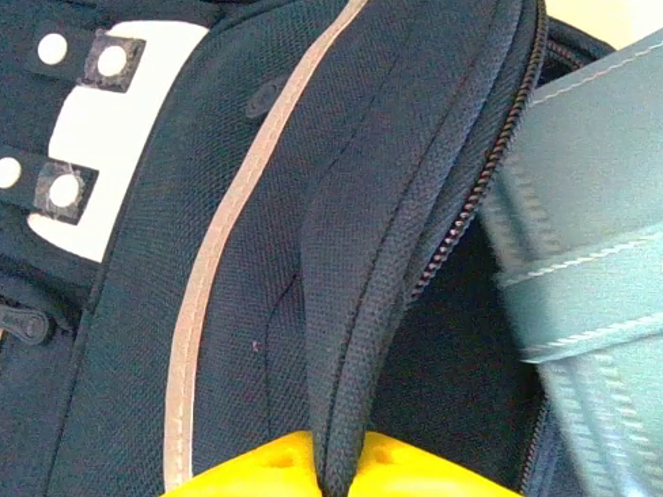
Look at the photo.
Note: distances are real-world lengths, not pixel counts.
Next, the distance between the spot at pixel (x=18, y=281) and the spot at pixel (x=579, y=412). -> The distance is about 21.4 centimeters.
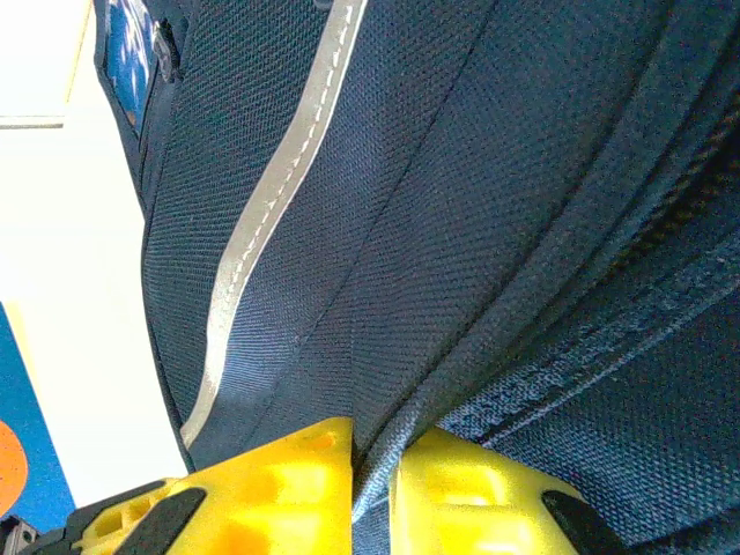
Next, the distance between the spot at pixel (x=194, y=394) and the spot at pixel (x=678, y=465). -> The distance is about 16.4 centimeters.
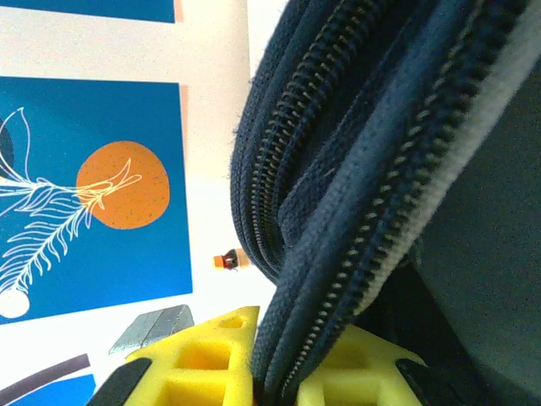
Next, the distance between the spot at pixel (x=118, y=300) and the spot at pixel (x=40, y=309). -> The distance is about 12.3 centimeters.
